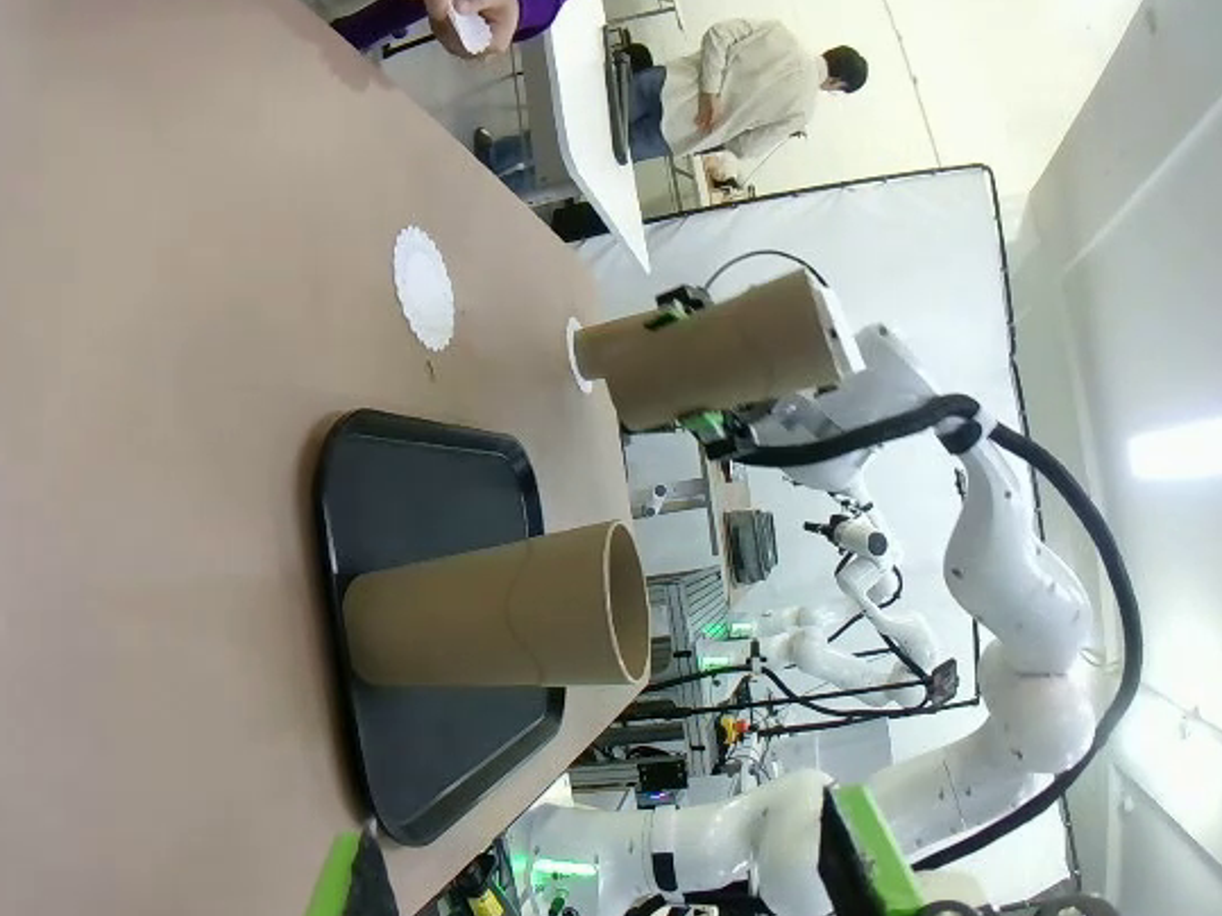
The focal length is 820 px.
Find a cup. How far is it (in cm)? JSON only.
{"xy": [545, 608], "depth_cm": 38.4}
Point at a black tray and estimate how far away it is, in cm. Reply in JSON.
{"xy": [409, 490], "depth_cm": 53.5}
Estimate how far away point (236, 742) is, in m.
0.337
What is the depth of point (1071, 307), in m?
3.567
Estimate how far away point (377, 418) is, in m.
0.479
